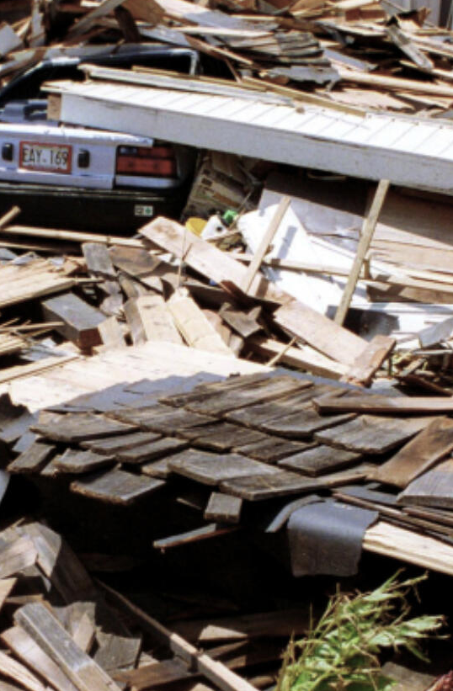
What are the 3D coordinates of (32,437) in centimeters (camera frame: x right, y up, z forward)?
(-84, -40, 485)

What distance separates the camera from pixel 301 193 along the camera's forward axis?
8.31 meters

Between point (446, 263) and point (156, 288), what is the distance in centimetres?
190

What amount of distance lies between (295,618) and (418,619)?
54cm

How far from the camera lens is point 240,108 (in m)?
8.85

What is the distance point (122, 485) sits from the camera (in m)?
4.22

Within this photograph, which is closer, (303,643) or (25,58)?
(303,643)

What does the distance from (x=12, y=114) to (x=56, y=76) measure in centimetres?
112

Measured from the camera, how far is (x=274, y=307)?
711 centimetres

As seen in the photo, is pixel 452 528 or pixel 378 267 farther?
pixel 378 267

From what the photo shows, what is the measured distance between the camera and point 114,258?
320 inches

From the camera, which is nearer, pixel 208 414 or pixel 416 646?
pixel 416 646

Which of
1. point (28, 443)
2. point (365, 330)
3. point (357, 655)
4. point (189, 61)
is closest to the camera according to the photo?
point (357, 655)

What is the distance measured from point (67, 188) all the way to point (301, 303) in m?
2.53

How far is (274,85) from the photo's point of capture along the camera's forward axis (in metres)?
9.58

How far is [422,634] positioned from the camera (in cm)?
392

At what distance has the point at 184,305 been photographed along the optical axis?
7243 millimetres

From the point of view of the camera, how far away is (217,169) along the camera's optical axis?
8863 mm

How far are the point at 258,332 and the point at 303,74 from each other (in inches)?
149

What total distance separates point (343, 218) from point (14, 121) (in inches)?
118

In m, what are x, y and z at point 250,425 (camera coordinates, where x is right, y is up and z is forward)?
(0.10, -0.34, 4.78)

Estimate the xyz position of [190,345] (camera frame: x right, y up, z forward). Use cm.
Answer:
(-22, 0, 671)

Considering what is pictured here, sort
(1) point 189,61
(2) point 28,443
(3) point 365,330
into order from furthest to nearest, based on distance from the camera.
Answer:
(1) point 189,61
(3) point 365,330
(2) point 28,443
